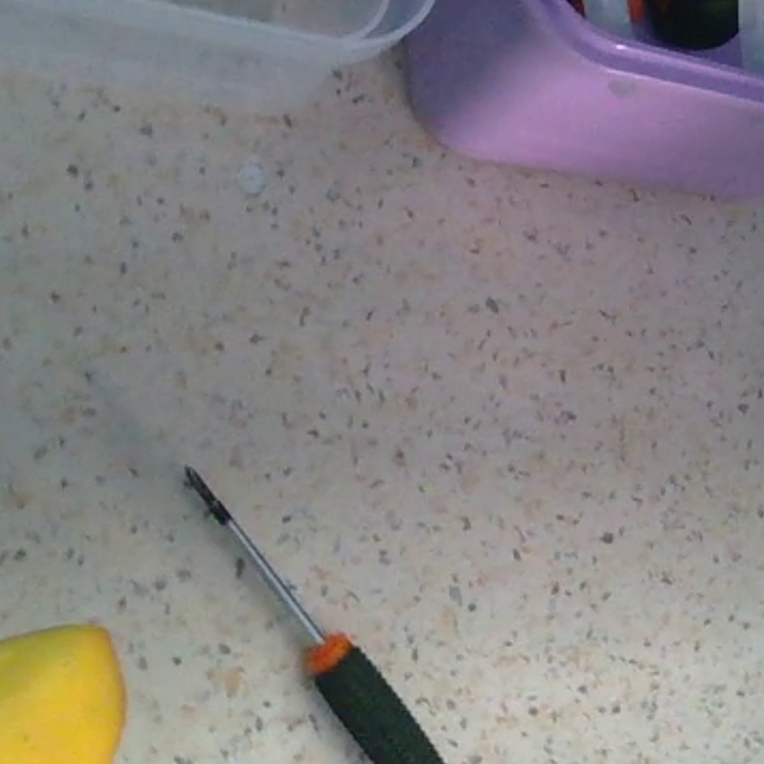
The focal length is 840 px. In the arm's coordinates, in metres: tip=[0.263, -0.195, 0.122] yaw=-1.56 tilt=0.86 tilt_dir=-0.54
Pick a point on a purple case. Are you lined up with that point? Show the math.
Purple case: pixel (703, 105)
Going straight down, the gripper lands at: (246, 618)
Error right in the picture ≈ 0.085 m
Error up in the picture ≈ 0.120 m
Picture right, in the arm's axes = (cos(yaw), sin(yaw)) = (cos(-1.56), sin(-1.56)) = (0.011, -1.000)
Picture up, in the arm's axes = (-sin(yaw), cos(yaw)) = (1.000, 0.011)
Move = error right × picture right + error up × picture up = 0.085 × (0.011, -1.000) + 0.120 × (1.000, 0.011) = (0.121, -0.084) m
New position = tip + move = (0.263, -0.195) + (0.121, -0.084) = (0.384, -0.279) m
Length of the move = √(0.121² + (-0.084)²) = 0.147 m
Lined up (within 0.02 m)? 0.147 ≥ 0.02, so no
